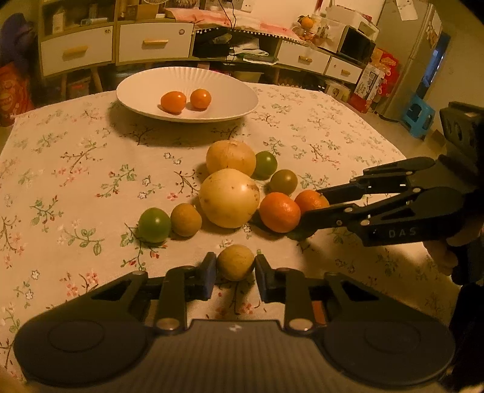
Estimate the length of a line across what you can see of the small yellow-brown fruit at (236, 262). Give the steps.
True size ~ 2.7 cm
Opposite edges: (236, 244), (236, 281)
Size in the image = 281 - 244 = 37 px
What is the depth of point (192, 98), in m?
0.31
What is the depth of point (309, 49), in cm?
116.8
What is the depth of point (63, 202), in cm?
17.0
